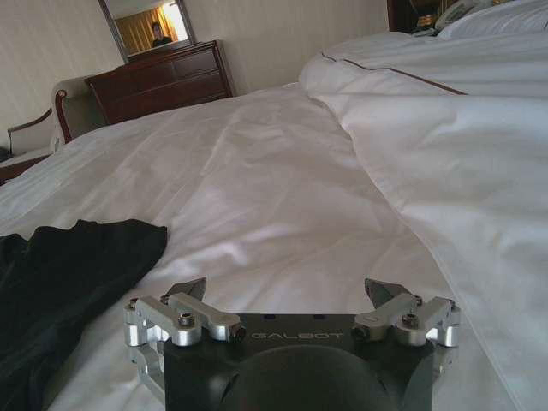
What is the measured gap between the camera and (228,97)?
287.1 centimetres

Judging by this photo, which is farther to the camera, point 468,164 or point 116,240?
point 116,240

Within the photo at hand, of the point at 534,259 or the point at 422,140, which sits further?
the point at 422,140

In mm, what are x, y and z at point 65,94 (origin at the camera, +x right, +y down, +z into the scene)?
(-1583, -885, 2578)

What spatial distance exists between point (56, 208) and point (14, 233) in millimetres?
88

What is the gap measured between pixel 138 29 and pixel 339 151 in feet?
10.310

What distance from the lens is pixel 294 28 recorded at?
3.059m

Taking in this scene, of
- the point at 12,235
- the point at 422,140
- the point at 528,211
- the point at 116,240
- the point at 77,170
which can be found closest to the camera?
the point at 528,211

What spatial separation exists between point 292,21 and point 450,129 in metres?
3.114

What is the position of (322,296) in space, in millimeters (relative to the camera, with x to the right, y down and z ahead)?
(45, 76, 288)

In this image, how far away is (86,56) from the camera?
310.1 cm

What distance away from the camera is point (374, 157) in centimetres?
46.5

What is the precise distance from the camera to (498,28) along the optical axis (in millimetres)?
1135

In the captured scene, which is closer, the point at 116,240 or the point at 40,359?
the point at 40,359

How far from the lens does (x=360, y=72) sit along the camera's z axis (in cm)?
70.0

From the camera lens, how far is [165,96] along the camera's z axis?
285.7 cm

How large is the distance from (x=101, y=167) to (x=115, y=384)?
0.708 metres

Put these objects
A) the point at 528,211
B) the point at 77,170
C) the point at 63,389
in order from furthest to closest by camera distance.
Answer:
the point at 77,170
the point at 63,389
the point at 528,211

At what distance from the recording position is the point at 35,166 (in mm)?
1171

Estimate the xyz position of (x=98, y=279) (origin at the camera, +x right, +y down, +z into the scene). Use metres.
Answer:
(-0.210, 0.087, 0.410)

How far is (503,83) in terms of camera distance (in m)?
0.409

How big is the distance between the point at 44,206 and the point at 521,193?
78.3 cm

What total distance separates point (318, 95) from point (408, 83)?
43.6cm
